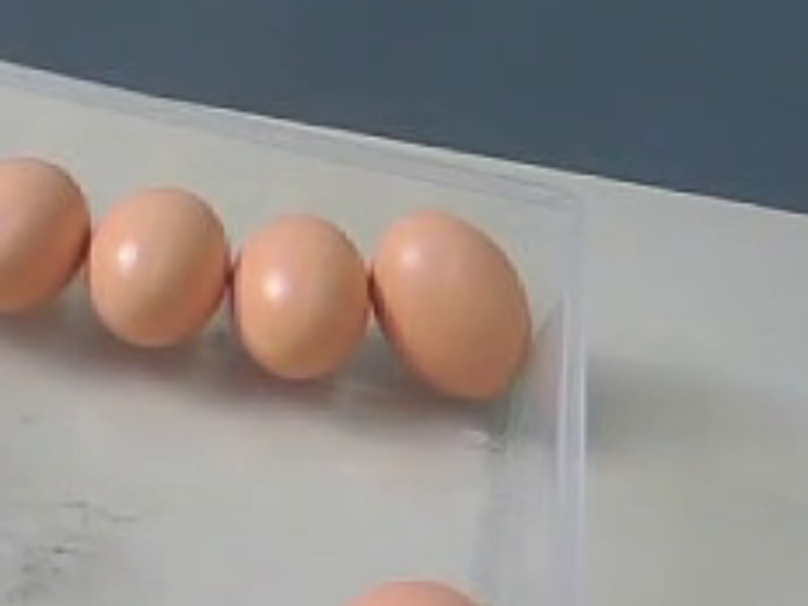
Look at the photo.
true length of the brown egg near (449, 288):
5.7 cm
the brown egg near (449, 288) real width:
4.0 cm
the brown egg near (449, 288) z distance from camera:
48.2 cm
